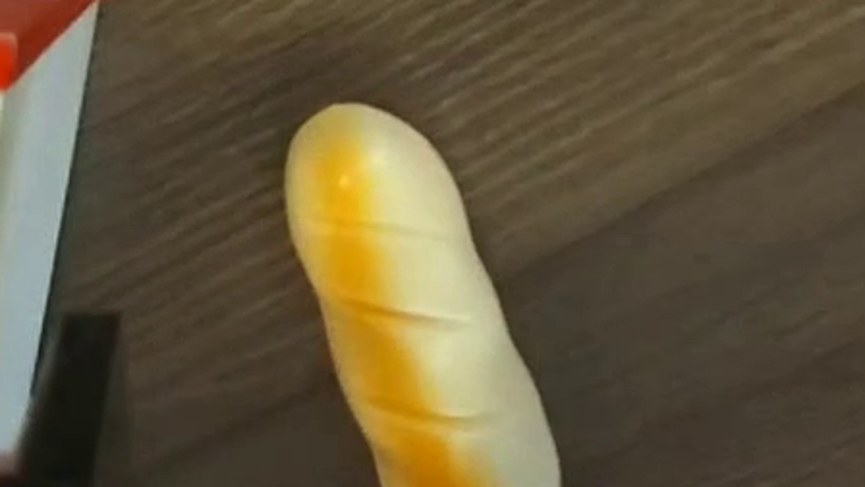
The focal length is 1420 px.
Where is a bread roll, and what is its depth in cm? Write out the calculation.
Position in the image: (435, 379)
Edge pixels: (341, 380), (503, 318)
Apparent size = sqrt((503 - 341)^2 + (380 - 318)^2) = 173 px
Actual size: about 3.1 cm
Depth = focal length * actual size / apparent size = 1420 * 3.1 / 173 = 25.4 cm
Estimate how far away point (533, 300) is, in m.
0.27
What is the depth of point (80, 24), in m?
0.23
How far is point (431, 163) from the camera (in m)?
0.25
